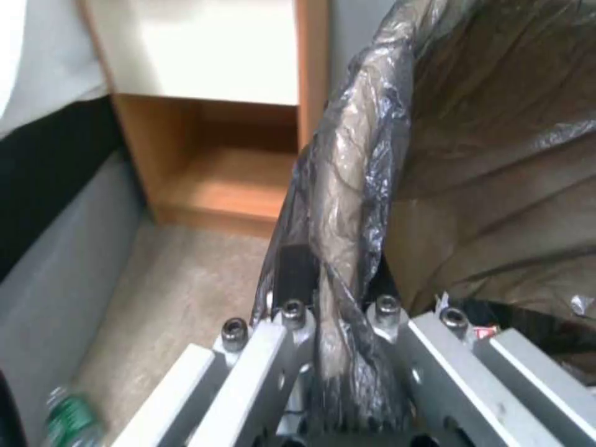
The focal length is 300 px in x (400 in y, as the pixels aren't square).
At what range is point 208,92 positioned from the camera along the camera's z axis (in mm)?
542

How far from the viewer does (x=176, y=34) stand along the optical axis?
1.603 ft

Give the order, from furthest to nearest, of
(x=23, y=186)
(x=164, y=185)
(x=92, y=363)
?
(x=164, y=185) > (x=92, y=363) > (x=23, y=186)

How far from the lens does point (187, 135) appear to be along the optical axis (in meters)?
0.853

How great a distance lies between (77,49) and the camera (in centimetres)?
49.2

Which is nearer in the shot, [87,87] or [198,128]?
[87,87]

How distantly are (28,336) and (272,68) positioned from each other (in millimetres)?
478

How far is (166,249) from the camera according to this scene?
742mm

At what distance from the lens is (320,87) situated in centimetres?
66.9

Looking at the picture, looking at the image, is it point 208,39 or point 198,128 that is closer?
point 208,39

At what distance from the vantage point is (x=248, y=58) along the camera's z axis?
496 mm

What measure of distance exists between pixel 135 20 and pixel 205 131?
0.425 metres

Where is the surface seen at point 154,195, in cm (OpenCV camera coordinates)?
(-34.6, -5.7, 74.1)

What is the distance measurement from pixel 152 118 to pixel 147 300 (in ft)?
1.014

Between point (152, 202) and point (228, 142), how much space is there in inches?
9.65

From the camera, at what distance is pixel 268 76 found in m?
0.509

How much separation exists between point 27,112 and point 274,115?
587 mm

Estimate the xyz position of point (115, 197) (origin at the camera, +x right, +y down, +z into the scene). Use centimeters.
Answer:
(-38.6, -4.6, 64.5)

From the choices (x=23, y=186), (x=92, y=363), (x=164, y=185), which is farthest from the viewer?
(x=164, y=185)

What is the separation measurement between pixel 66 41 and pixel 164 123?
0.902 feet

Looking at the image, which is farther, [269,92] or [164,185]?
[164,185]

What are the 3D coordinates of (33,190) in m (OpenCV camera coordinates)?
(-0.395, -0.041, 0.454)

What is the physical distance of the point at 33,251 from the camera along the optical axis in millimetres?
460
